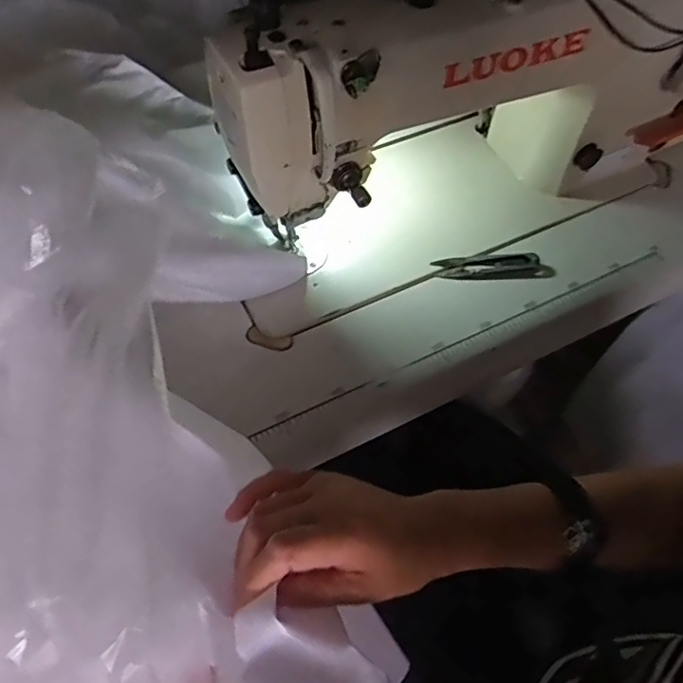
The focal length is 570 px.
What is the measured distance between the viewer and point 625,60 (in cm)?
52.2

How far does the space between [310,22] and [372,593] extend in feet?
1.22

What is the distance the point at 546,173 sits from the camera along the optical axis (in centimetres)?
62.5

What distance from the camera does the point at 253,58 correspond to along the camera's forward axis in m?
0.36

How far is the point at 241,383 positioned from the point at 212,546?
11.36 inches

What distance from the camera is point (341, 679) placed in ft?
0.95

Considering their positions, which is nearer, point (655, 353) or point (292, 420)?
point (292, 420)

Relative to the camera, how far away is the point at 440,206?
2.347 ft

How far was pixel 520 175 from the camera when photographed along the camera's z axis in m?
0.64

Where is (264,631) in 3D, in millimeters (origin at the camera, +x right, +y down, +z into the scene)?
(-39, 146, 289)

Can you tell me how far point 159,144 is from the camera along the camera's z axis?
1.740 feet

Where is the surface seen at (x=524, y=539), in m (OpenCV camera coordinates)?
(0.123, 0.133, 0.386)

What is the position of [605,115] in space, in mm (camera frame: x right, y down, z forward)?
(302, -259, 657)

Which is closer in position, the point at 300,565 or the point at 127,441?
the point at 300,565

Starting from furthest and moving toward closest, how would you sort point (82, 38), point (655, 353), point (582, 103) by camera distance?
point (82, 38)
point (655, 353)
point (582, 103)

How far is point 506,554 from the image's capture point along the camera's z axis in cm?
38.5

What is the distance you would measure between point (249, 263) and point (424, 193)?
0.974 feet

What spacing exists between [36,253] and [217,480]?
0.17 m

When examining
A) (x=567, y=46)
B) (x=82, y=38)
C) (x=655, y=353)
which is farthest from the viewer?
(x=82, y=38)

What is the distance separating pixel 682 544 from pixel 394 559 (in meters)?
0.21

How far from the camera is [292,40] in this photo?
1.231ft

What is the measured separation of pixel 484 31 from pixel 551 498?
0.33 m

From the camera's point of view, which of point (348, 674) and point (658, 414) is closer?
point (348, 674)
